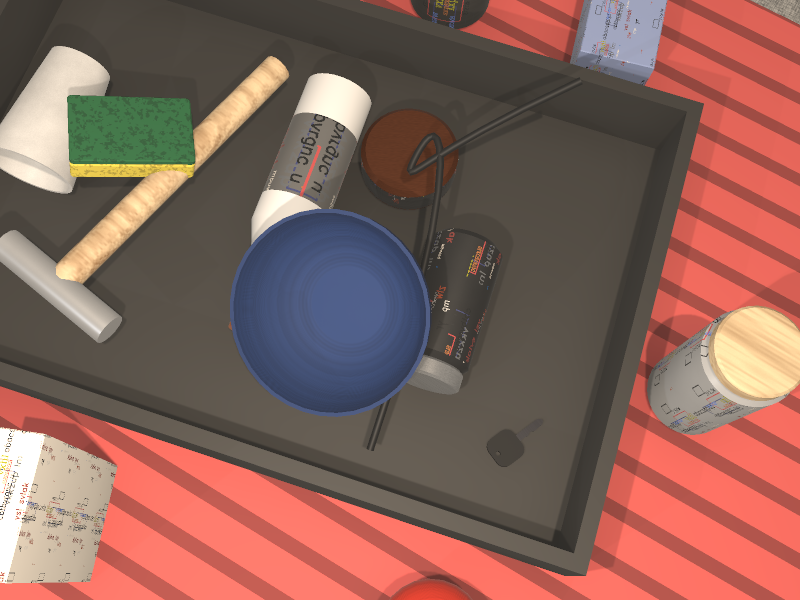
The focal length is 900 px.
- Tell me the distance from the viewpoint to the bowl near (330, 312).
(a) 1220 mm
(b) 718 mm
- (b) 718 mm
- Tell me the distance from the viewpoint to the surface at (237, 90).
(a) 267 mm
(b) 769 mm
(c) 454 mm
- (b) 769 mm
- Tell me the distance from the viewpoint to the hammer near (130, 215).
(a) 1072 mm
(b) 1590 mm
(c) 724 mm
- (c) 724 mm
- Tell me the distance from the viewpoint to the jar near (456, 306).
(a) 1555 mm
(b) 3421 mm
(c) 7524 mm
(d) 707 mm
- (d) 707 mm
- Tell me the distance from the viewpoint to the surface at (394, 151).
(a) 1420 mm
(b) 2600 mm
(c) 424 mm
(d) 775 mm
- (d) 775 mm
- Tell me the distance from the viewpoint to the surface at (12, 317).
(a) 757 mm
(b) 399 mm
- (a) 757 mm
- what is distance of the surface at (287, 591) to the camera
(a) 448 mm
(b) 703 mm
(c) 285 mm
- (b) 703 mm
